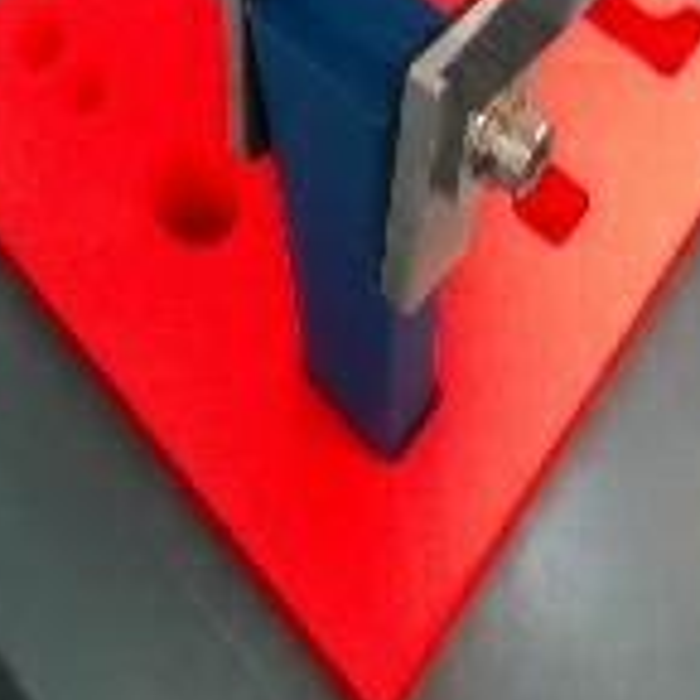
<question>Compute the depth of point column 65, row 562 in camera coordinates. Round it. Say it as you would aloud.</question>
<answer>Twenty-four centimetres</answer>
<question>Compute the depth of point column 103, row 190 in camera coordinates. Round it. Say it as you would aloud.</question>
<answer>Twenty-four centimetres</answer>
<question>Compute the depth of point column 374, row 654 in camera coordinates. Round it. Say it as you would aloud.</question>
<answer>Nineteen centimetres</answer>
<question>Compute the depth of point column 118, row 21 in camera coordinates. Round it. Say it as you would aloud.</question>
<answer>Twenty-six centimetres</answer>
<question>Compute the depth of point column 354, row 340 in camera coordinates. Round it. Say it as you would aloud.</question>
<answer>Seventeen centimetres</answer>
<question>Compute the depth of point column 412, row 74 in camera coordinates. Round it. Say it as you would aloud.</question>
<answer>Eleven centimetres</answer>
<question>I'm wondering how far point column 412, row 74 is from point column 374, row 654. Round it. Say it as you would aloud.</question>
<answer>Eleven centimetres</answer>
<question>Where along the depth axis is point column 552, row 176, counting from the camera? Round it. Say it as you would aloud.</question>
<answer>Twenty-four centimetres</answer>
